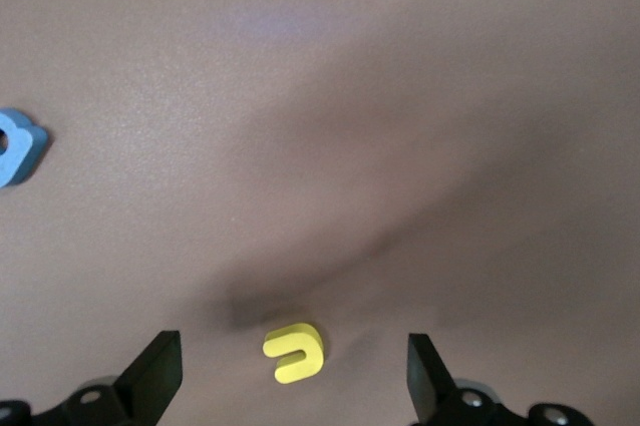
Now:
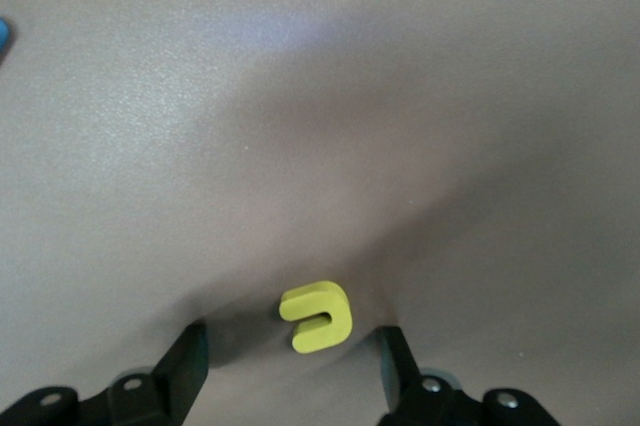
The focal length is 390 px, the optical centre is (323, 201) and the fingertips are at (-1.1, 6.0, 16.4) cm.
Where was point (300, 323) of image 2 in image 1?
[281, 358]
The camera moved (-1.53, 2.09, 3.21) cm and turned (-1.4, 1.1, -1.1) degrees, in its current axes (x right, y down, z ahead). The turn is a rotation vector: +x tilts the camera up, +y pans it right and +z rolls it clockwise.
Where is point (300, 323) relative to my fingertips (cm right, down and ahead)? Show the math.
Same point in image 1: (281, 358)
Lens distortion: small
Without the rotation = (281, 358) rotated by (1.4, -1.1, 1.1) degrees = (271, 346)
Parallax in x = 271 − 300 = -29 px
Pixels from centre = 271 − 323 = -52 px
Depth = (focal length × move right − pixels from centre × move ahead) / parallax = (390 × (-1.53) − (-52) × 3.21) / (-29) = (-596.7 − (-166.92)) / (-29) = -429.78 / (-29) = 14.8 cm
Right of the camera = (x − centre x) × depth / focal length = (300 − 323) × 14.8 / 390 = -0.9 cm
Down from the camera = (y − centre y) × depth / focal length = (323 − 201) × 14.8 / 390 = 4.6 cm
Offset = (right, down, depth) − fingertips = (-0.9, 4.6, 14.8) − (-1.1, 6.0, 16.4) = (0.2, -1.4, -1.6) cm
Is that point where the fingertips would close? maybe
